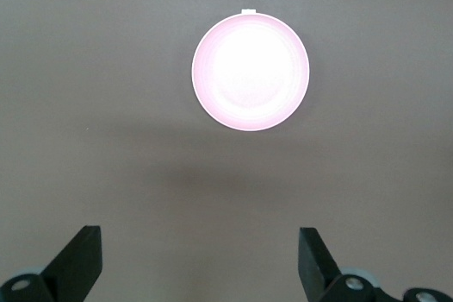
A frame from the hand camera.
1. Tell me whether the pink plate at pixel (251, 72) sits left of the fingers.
no
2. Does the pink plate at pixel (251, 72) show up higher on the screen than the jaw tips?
Yes.
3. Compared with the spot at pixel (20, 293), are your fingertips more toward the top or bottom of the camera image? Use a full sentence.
The fingertips are closer to the top edge than the spot at pixel (20, 293).
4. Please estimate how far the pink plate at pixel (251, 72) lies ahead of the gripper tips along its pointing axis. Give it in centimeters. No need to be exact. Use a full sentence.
The pink plate at pixel (251, 72) lies ahead of the gripper tips, along the gripper axis, by 42 cm.
